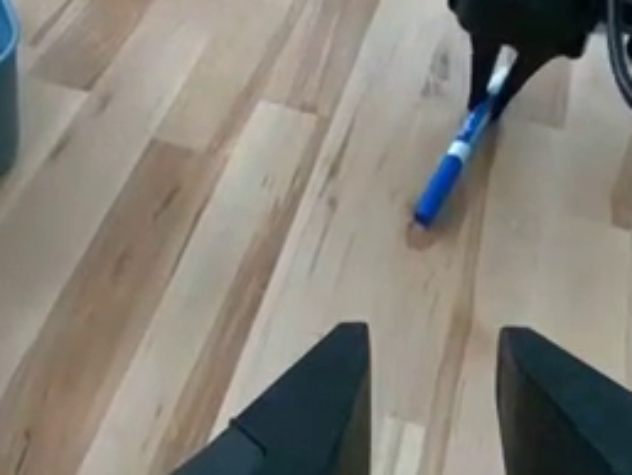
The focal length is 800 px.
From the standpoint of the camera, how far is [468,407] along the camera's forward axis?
357 millimetres

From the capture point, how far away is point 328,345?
0.324 feet

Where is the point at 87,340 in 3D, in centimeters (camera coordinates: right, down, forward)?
(-10.0, 4.6, 36.0)

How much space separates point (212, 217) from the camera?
406 millimetres

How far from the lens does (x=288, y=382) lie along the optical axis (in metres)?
0.085

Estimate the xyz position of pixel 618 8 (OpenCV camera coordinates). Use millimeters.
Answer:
(146, -110, 373)

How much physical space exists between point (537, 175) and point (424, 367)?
14.5 cm

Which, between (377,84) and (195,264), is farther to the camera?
(377,84)

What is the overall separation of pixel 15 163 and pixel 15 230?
0.042 meters

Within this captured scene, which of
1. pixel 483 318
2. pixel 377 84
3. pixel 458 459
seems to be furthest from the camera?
pixel 377 84

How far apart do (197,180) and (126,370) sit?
0.366 feet

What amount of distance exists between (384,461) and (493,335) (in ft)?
0.277

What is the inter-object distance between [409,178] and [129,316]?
0.166m

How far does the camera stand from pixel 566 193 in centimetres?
44.0

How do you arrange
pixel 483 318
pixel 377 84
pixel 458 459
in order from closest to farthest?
pixel 458 459 → pixel 483 318 → pixel 377 84

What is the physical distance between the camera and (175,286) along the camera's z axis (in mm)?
380

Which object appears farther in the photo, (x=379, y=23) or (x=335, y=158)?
(x=379, y=23)

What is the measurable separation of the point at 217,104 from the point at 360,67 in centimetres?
9.2

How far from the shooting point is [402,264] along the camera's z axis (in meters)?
0.400

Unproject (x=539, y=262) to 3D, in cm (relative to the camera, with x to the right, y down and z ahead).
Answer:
(11.7, 1.3, 40.9)

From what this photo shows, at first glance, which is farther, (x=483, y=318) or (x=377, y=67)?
(x=377, y=67)

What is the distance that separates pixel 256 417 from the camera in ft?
0.252

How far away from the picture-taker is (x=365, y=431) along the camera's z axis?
89mm
